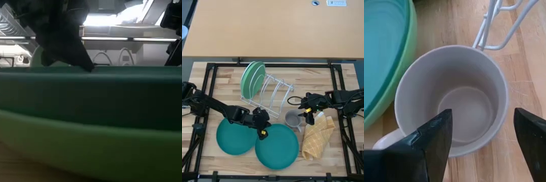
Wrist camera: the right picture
Operator: Determine the axial distance between the fingertips and the grey cup at (453, 98). Report lengths in millimetres.
Robot: Moving straight along its axis, the tool tip reaches the level of the grey cup at (453, 98) after 130 mm.
Operator: How far must the arm move sideways so the gripper is aligned with the grey cup at (453, 98), in millimetres?
Robot: The lateral offset of the grey cup at (453, 98) from the gripper fingertips is 32 mm to the left.
